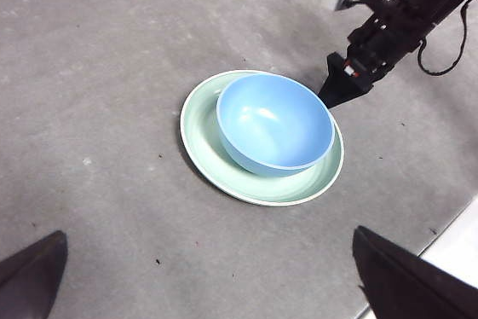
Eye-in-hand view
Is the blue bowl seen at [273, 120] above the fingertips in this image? Yes
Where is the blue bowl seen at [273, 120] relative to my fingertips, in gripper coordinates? Right 3.1 inches, down 2.8 inches, forward 14.7 inches
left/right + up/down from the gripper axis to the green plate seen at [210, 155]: Left 0.1 inches, down 3.8 inches
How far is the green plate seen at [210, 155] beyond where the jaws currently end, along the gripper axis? 12.2 inches
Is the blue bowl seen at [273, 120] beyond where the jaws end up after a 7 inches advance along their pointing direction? Yes
